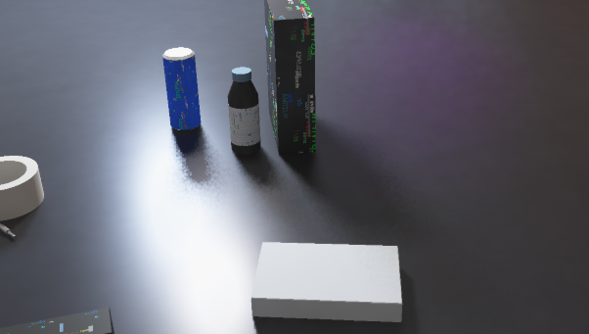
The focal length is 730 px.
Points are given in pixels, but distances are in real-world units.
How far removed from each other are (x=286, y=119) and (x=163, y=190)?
219mm

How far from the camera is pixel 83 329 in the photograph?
751 mm

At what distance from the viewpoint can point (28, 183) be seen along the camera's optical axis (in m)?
1.02

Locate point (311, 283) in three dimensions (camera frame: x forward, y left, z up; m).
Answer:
(0.829, -0.019, -0.132)

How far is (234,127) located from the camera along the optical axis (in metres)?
1.16

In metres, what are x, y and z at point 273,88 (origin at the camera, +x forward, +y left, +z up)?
(1.169, 0.034, 0.125)

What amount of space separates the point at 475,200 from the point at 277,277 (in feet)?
1.13

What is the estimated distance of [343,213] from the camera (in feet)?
3.32

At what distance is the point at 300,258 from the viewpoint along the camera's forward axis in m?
0.87

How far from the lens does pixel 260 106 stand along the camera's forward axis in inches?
52.78

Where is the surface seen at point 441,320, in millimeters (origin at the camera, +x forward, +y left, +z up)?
(810, -162, -169)

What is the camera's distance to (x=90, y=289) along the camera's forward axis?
2.857 feet

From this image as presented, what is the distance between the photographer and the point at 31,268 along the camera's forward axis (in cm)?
91.0

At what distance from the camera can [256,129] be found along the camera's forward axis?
116.4 centimetres
